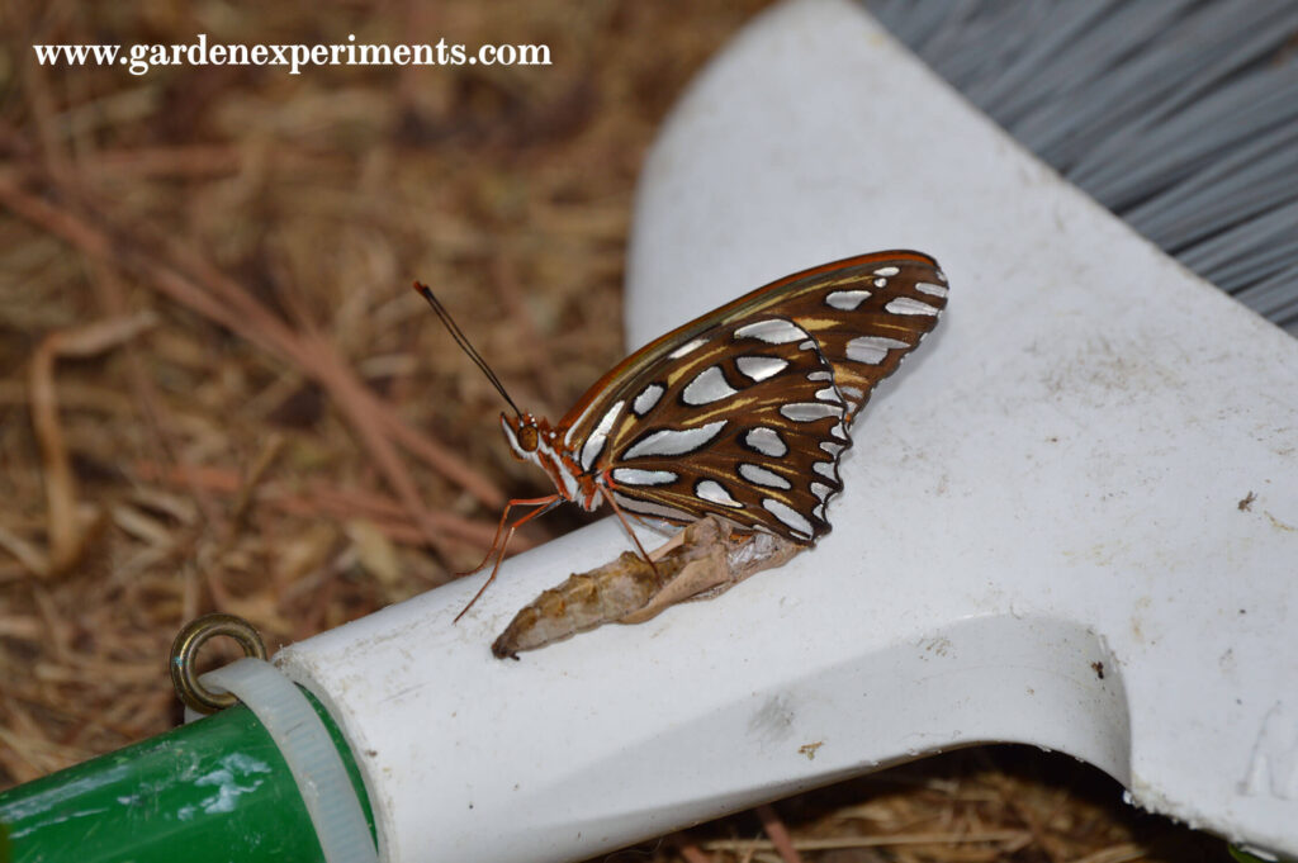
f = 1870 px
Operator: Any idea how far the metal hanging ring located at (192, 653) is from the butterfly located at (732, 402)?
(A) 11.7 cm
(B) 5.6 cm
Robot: (B) 5.6 cm
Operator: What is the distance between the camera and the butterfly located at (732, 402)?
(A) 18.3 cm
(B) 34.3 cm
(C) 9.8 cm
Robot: (A) 18.3 cm
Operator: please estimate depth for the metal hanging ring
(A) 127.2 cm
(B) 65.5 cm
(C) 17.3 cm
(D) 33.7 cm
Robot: (C) 17.3 cm
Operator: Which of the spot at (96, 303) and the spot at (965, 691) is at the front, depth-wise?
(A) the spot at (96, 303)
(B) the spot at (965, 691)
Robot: (B) the spot at (965, 691)
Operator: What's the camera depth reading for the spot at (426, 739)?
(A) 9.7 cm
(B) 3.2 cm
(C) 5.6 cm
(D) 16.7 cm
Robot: (D) 16.7 cm
